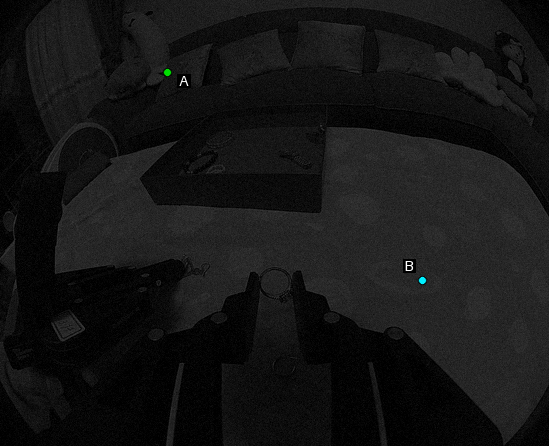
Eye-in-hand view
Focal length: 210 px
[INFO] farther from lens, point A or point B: Point A.
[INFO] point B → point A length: 68.5 inches.
